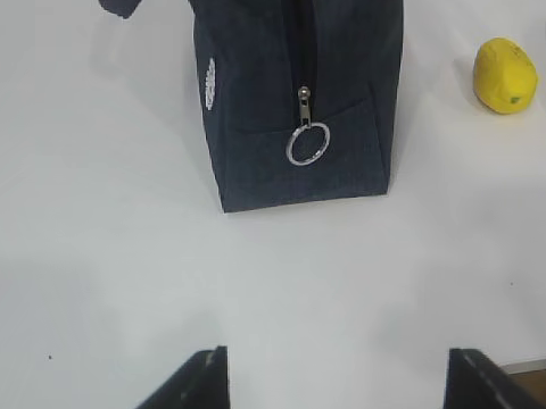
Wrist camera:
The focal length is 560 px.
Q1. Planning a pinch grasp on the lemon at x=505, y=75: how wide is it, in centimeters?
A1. 5.3 cm.

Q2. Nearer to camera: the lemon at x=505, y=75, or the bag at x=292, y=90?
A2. The bag.

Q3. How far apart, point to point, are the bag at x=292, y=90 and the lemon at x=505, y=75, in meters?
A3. 0.204 m.

